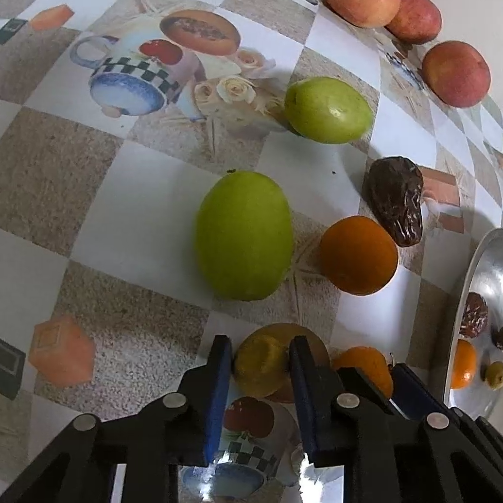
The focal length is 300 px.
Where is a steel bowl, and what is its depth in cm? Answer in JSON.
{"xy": [498, 272], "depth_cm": 22.8}
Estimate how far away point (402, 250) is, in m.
0.18
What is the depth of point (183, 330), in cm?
12.3
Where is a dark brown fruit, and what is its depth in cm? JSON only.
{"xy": [476, 312], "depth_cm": 17.0}
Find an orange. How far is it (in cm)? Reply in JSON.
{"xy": [358, 253], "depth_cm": 12.5}
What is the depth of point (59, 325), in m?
0.10
